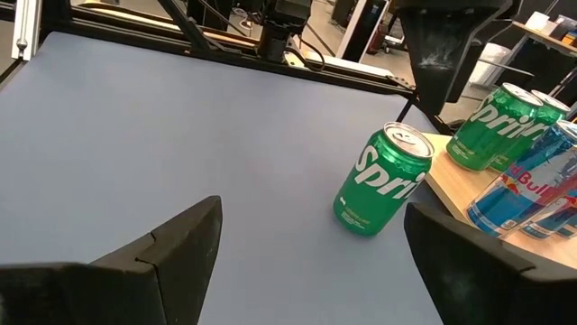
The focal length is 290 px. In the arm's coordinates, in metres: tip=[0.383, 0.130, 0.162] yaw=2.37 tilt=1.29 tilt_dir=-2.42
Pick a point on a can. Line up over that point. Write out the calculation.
Can: pixel (383, 181)
Where the gripper would land: below the picture
Offset right in the picture ≈ 0.095 m
Offset up in the picture ≈ 0.132 m
Picture right, in the arm's axes = (cos(yaw), sin(yaw)) = (cos(2.37), sin(2.37)) = (-0.717, 0.697)
Picture up, in the arm's axes = (-sin(yaw), cos(yaw)) = (-0.697, -0.717)
Move = offset right × picture right + offset up × picture up = 0.095 × (-0.717, 0.697) + 0.132 × (-0.697, -0.717) = (-0.160, -0.028) m
New position = tip + move = (0.383, 0.130) + (-0.160, -0.028) = (0.223, 0.102) m
Length of the move = √((-0.160)² + (-0.028)²) = 0.162 m
Lined up already (within 0.02 m)? 0.162 ≥ 0.02, so no
